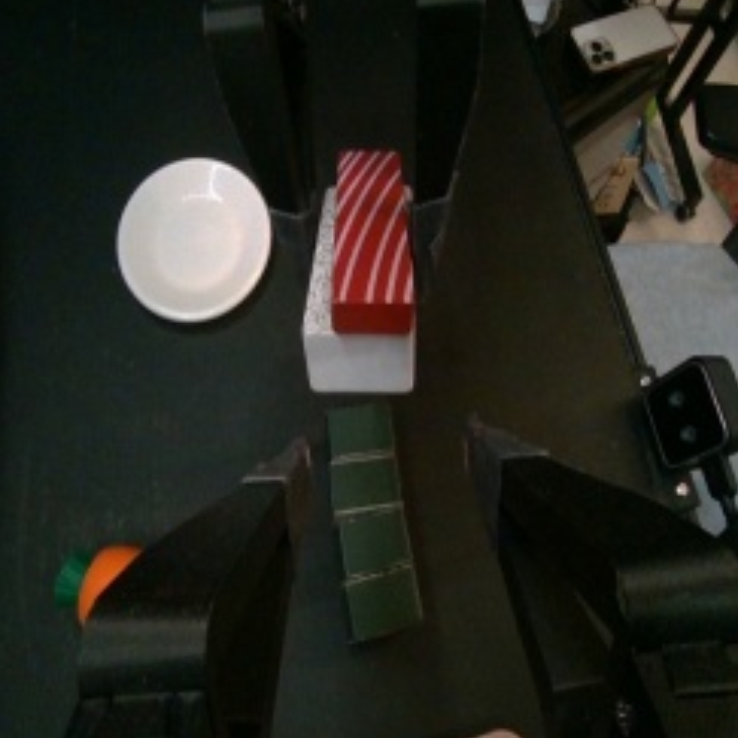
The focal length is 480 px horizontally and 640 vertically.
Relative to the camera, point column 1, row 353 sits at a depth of 29.9cm.
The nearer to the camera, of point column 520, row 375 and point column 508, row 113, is point column 520, row 375.
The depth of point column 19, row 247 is 32.4cm.
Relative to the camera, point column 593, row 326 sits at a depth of 36.5cm.
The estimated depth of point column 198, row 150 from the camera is 36.9cm.
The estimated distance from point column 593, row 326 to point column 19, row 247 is 41.4cm.
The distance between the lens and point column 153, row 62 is 39.4cm.
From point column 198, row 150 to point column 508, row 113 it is 27.1cm.
